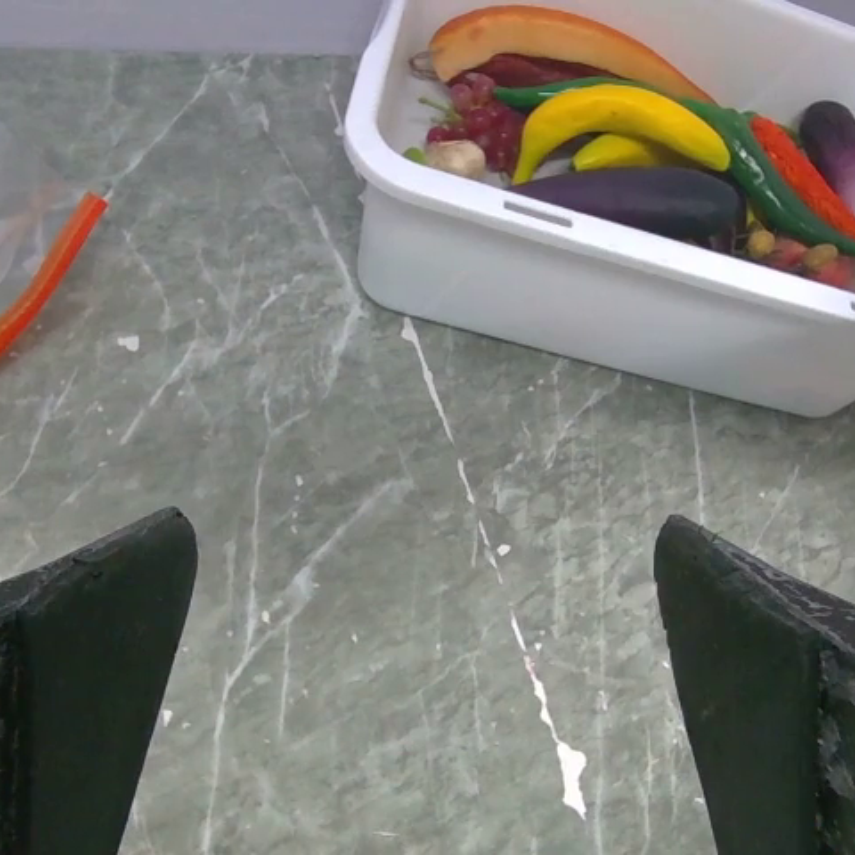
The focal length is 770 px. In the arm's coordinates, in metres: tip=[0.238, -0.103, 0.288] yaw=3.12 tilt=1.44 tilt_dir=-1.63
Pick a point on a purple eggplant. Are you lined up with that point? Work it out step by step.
Purple eggplant: at (677, 203)
Spot straight below the gripper: (290, 747)
Gap right in the image ≈ 0.208 m
Gap up in the image ≈ 0.335 m
Image right, in the arm's axes = (cos(yaw), sin(yaw)) = (cos(3.12), sin(3.12)) = (-1.000, 0.022)
Image up, in the arm's axes = (-sin(yaw), cos(yaw)) = (-0.022, -1.000)
Move = gap right × image right + gap up × image up = 0.208 × (-1.000, 0.022) + 0.335 × (-0.022, -1.000) = (-0.215, -0.330) m
Target = tip + move = (0.238, -0.103) + (-0.215, -0.330) = (0.023, -0.433) m
Distance to move = √((-0.215)² + (-0.330)²) = 0.394 m
Lined up (within 0.02 m)? 0.394 ≥ 0.02, so no
